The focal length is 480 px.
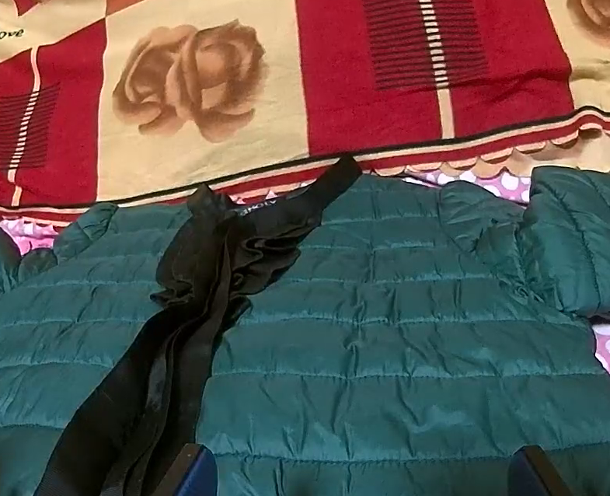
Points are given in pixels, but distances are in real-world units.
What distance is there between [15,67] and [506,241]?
2.319 feet

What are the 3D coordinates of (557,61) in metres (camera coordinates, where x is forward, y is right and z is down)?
(0.413, 0.246, -0.200)

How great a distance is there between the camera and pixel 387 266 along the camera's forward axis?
0.32m

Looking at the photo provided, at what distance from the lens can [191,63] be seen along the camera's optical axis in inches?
20.49

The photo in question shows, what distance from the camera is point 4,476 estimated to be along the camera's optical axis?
0.18 metres

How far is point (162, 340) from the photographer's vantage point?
24.7cm

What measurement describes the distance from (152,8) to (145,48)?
0.06 metres

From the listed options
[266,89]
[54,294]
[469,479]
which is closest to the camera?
[469,479]

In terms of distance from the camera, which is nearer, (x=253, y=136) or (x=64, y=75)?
(x=253, y=136)

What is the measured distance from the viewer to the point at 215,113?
1.667ft

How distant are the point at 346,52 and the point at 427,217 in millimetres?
210

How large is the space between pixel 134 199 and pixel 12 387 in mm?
321

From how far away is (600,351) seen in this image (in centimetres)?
23.1

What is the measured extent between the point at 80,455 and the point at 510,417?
18.6 centimetres

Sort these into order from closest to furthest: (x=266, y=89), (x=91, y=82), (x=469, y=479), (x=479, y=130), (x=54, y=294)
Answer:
1. (x=469, y=479)
2. (x=54, y=294)
3. (x=479, y=130)
4. (x=266, y=89)
5. (x=91, y=82)

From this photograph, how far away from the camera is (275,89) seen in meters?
0.49

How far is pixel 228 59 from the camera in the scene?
50.5 cm

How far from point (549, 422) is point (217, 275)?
8.86 inches

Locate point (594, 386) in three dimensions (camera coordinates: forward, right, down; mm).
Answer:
(185, 133, 60)

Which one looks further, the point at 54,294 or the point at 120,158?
the point at 120,158

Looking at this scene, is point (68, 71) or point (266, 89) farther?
point (68, 71)

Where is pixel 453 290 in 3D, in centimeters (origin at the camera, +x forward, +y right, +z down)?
(27.5, 8.8, 2.4)

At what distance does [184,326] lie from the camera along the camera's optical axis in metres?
0.26
